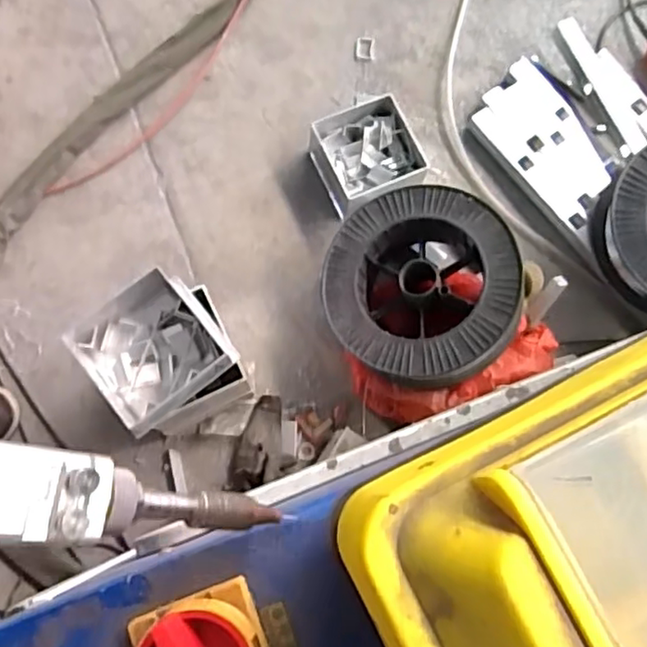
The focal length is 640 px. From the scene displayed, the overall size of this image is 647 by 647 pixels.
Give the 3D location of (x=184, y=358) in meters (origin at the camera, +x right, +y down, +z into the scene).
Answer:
(-0.191, 0.048, 0.875)

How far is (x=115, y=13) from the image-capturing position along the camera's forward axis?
124.2 centimetres

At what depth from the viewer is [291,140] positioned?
1.187 m

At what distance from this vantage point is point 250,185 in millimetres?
1183

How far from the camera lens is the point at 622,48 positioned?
125.9 cm

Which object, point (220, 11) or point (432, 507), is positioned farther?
point (220, 11)

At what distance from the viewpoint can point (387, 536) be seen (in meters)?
0.174

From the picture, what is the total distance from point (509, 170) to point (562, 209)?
117 millimetres

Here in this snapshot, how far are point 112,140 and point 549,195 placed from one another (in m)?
0.804

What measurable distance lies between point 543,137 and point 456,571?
1.125m

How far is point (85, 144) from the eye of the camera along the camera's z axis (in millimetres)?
1177

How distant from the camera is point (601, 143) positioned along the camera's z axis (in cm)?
118.2

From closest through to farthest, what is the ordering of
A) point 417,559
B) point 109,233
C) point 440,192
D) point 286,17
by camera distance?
point 417,559
point 440,192
point 109,233
point 286,17

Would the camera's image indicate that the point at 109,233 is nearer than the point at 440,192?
No

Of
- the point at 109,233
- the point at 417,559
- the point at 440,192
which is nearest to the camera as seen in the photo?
the point at 417,559

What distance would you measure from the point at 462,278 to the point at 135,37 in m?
0.767

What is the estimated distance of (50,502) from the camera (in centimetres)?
22.6

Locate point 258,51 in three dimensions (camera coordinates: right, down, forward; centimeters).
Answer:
(-12.2, -50.9, 119.1)

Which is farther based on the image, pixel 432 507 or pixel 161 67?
pixel 161 67

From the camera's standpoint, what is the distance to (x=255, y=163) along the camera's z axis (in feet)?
3.895

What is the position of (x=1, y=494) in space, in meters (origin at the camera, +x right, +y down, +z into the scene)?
(-0.109, 0.058, 0.215)

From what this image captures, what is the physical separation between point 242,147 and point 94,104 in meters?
0.287

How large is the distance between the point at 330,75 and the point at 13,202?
61.4 cm
